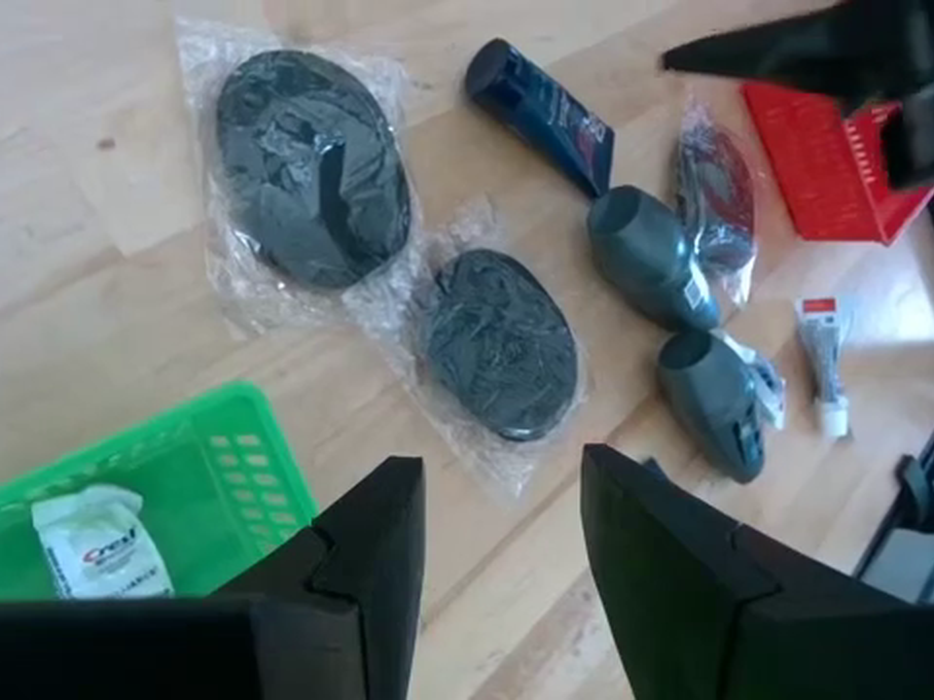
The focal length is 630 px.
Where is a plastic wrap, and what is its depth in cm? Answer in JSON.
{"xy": [294, 109], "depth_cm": 25.1}
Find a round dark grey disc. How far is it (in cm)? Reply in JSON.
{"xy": [308, 146], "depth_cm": 25.2}
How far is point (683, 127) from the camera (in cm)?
39.6
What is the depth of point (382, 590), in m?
0.070
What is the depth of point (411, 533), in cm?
8.6
